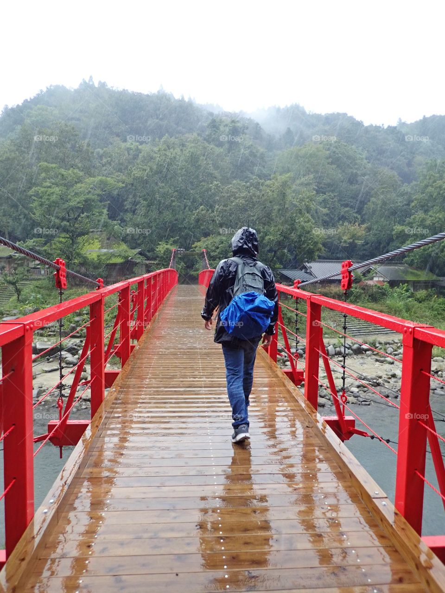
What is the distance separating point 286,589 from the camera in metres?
1.41

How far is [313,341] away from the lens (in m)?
3.21

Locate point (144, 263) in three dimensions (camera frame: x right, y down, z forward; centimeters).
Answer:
(-529, -225, 3009)

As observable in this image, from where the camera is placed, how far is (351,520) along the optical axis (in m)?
1.82

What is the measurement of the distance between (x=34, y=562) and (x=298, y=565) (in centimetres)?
91

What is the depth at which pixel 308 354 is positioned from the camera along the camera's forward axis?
3.26 meters

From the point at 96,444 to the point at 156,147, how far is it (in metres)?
44.3

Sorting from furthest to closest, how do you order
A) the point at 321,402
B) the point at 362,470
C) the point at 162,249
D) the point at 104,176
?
the point at 104,176, the point at 162,249, the point at 321,402, the point at 362,470

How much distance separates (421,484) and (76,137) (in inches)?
1610

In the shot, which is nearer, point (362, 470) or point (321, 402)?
point (362, 470)

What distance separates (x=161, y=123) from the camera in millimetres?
66625

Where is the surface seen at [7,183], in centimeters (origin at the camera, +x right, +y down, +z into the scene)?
(-1545, -813, 3188)

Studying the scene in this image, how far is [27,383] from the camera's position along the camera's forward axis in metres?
1.60

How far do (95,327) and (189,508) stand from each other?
1.53 metres

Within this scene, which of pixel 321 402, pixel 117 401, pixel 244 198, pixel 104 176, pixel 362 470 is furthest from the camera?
pixel 104 176

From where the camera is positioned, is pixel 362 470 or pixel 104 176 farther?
pixel 104 176

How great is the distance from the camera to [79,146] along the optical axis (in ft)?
121

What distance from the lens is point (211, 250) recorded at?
24.4m

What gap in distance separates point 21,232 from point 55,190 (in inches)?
302

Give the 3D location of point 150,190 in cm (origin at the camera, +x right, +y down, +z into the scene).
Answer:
(-552, -812, 3403)

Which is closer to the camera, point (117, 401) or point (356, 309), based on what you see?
point (356, 309)

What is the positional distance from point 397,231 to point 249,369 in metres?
31.1

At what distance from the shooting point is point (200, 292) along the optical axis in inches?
611
